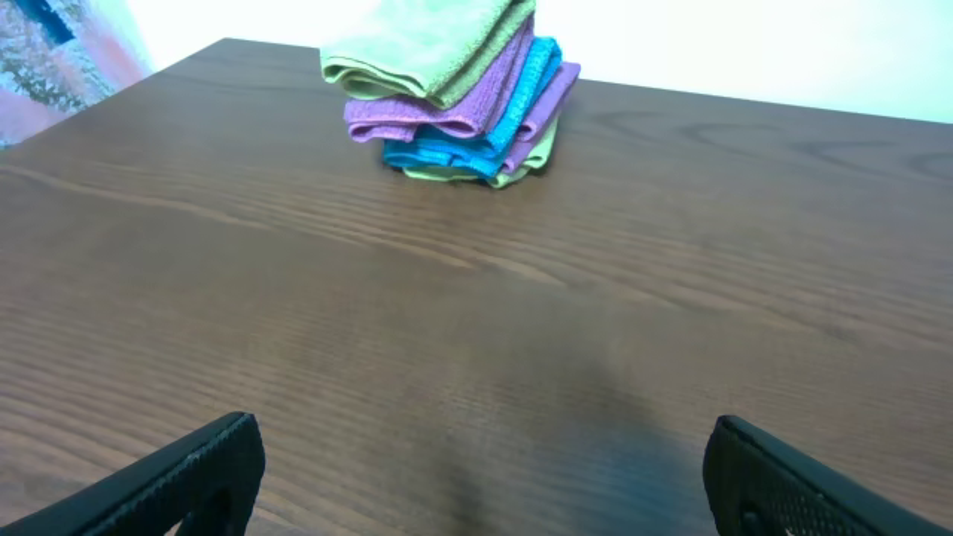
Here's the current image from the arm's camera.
(1) Does aligning the hand with the purple cloth near x=389, y=118 involve moving right? Return a boolean.
Solution: False
(2) Does aligning the hand with the lime-green cloth near x=422, y=49 involve moving right? Return a boolean.
Solution: False
(3) Give me the fingertip distance to the turquoise cloth near x=474, y=155.
Solution: 29.9 cm
(4) What is the projected distance from the fingertips to the purple cloth near x=389, y=118 along the approach direction?
Solution: 28.9 cm
(5) Give the along-axis distance from the fingertip plane to the lime-green cloth near x=422, y=49.
Solution: 28.1 cm
